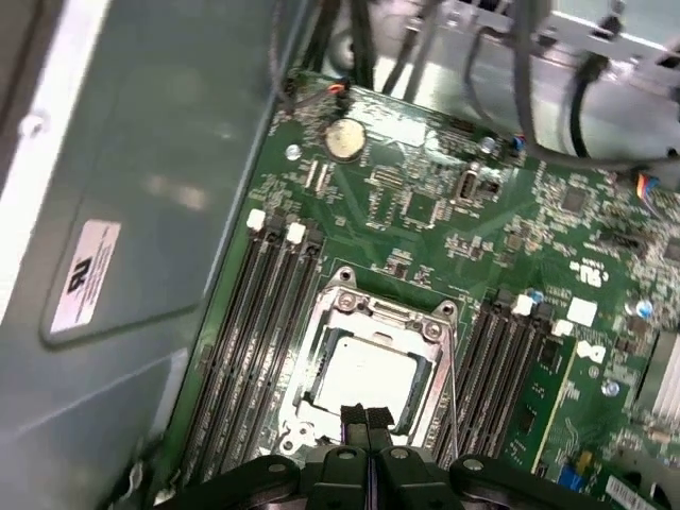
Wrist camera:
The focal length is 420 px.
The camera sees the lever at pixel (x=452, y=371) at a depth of 0.22 meters.
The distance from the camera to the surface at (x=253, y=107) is 0.20 meters.
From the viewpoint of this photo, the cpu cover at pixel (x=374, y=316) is 0.21 meters away.
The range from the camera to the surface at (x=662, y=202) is 0.22 meters.
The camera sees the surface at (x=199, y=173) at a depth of 0.16 meters.
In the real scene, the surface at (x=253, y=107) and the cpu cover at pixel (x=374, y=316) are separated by 0.12 meters, point to point.
